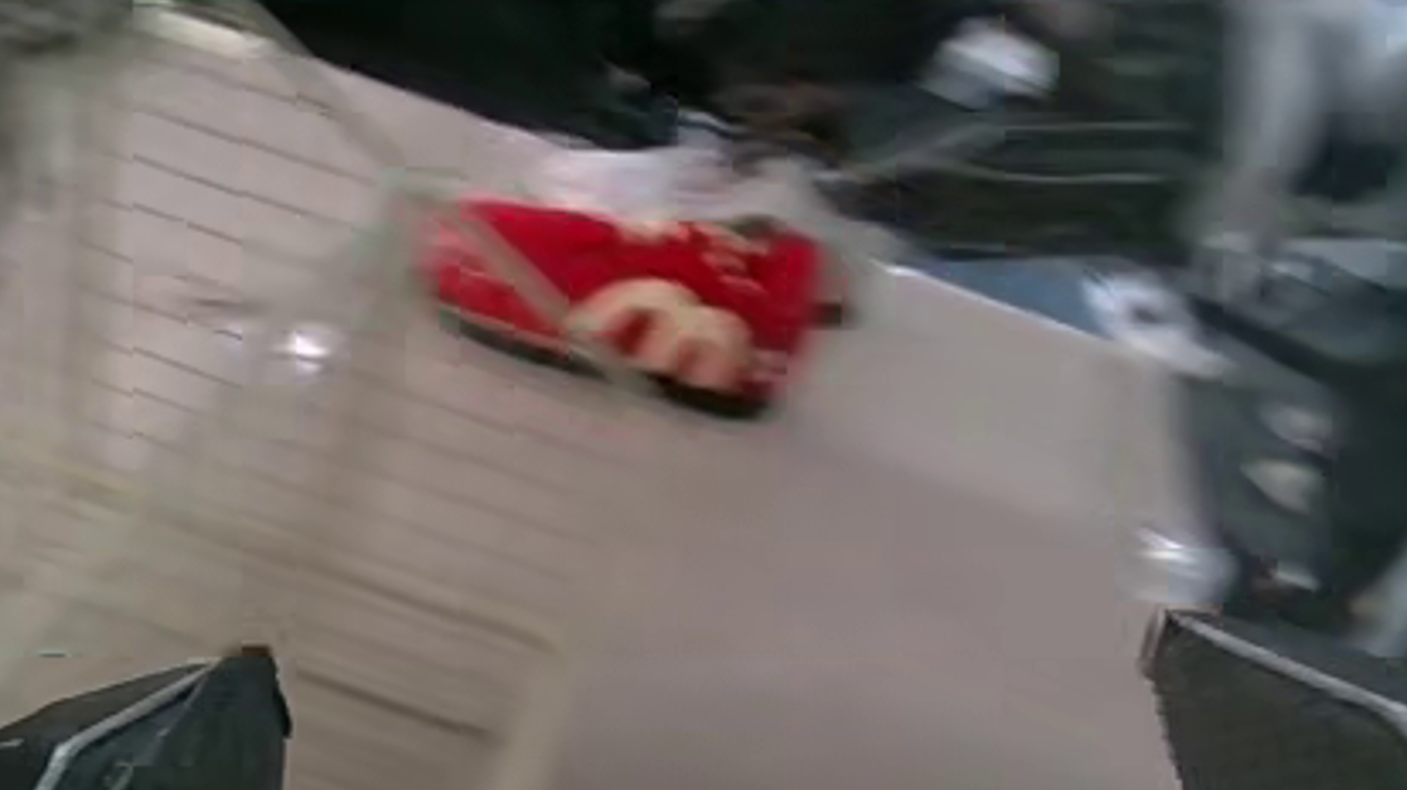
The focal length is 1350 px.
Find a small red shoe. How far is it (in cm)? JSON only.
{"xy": [710, 304], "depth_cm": 53.9}
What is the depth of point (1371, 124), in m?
0.282
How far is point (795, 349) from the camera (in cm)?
56.1
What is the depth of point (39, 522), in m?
0.402
